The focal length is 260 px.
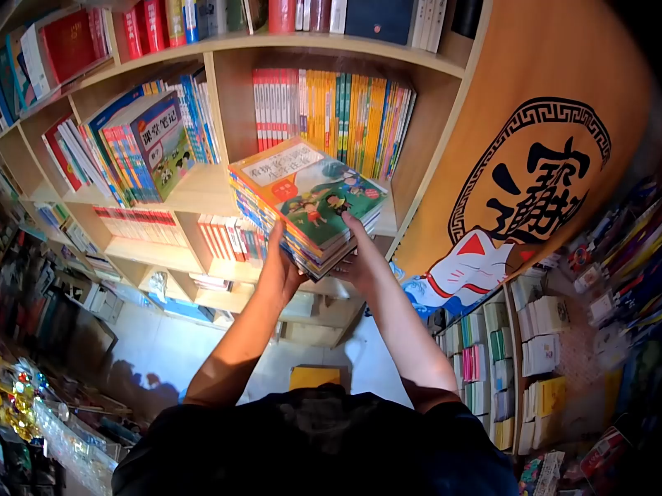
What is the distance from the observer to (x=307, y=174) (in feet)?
1.557

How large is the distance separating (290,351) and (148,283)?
3.249 feet

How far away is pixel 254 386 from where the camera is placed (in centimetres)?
138.7

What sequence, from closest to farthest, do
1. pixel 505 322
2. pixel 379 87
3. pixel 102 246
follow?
pixel 379 87, pixel 102 246, pixel 505 322

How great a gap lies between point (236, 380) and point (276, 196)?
0.320 m

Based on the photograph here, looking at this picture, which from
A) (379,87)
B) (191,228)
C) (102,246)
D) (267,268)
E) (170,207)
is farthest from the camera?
(102,246)

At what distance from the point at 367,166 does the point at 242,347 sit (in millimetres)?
554

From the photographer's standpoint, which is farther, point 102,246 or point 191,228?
point 102,246

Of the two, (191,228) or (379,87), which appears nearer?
(379,87)

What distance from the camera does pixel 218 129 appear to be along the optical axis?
393 mm

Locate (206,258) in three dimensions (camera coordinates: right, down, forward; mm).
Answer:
(-477, 38, 894)

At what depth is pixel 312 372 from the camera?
1.416 metres

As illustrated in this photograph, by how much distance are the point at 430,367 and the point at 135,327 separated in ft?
6.917

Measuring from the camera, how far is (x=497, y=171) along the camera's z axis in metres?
0.608

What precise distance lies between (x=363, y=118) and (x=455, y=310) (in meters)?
1.301

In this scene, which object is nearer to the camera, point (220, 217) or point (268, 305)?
point (268, 305)

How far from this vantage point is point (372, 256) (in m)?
0.393

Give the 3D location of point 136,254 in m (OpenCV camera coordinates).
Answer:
(-0.849, 0.027, 0.879)

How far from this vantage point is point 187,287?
3.672 ft

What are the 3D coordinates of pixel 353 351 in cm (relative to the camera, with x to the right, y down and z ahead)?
(16.6, 70.2, 163.5)

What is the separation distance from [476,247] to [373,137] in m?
0.546

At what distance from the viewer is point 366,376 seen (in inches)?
59.58

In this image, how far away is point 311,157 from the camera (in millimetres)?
498
